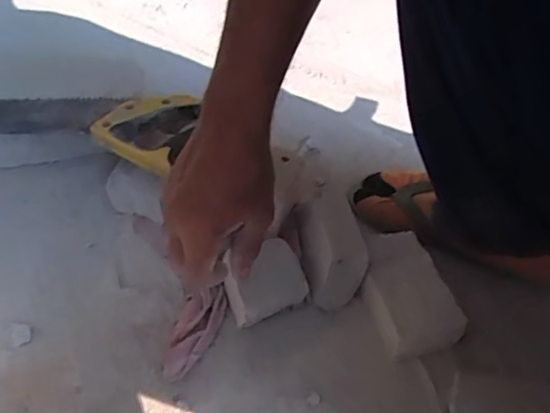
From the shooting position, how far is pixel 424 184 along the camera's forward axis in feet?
2.124

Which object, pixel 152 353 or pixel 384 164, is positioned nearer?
pixel 152 353

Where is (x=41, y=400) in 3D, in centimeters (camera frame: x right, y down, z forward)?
(-21.8, 18.1, 50.2)

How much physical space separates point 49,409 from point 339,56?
698 millimetres

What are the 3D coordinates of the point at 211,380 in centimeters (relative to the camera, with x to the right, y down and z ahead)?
(-6.2, 16.7, 52.6)

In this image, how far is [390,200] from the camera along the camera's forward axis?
650mm

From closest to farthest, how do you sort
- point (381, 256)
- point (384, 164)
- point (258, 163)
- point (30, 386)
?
point (258, 163)
point (30, 386)
point (381, 256)
point (384, 164)

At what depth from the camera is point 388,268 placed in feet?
1.911

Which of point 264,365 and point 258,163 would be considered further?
point 264,365

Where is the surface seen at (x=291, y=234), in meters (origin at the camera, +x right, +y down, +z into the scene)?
(0.018, 0.031, 0.608)

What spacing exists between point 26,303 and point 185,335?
0.171 m

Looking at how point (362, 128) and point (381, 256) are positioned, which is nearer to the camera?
point (381, 256)

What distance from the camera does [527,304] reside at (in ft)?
1.862

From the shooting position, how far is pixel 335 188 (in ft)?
2.290

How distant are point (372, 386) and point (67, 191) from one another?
0.416 meters

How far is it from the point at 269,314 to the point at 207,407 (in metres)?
0.112

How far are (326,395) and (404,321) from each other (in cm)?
10.6

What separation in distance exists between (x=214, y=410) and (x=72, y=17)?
0.682 m

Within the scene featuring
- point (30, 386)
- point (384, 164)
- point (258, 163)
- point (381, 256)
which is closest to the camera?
point (258, 163)

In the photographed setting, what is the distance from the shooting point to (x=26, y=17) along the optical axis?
0.880 meters

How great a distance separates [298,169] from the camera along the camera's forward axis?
0.713m

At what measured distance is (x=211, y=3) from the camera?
0.952 m

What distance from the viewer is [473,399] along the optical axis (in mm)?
522
